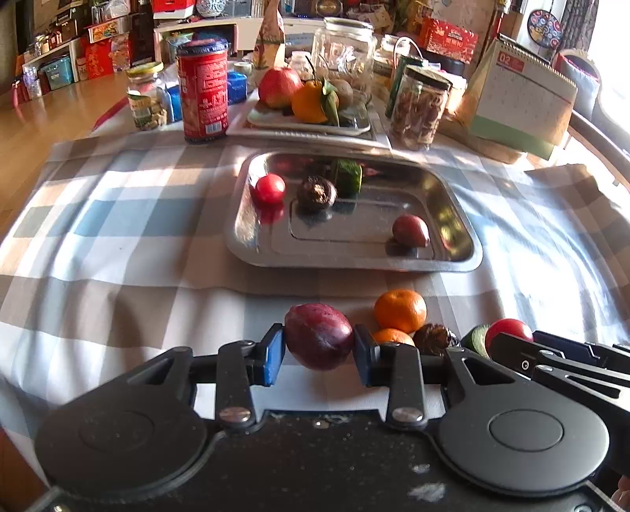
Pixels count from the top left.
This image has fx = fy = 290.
* **the plum width:** 3.1 centimetres
* **which farther the plum or the tray:** the tray
* **camera depth of the cloth:** 23.1 centimetres
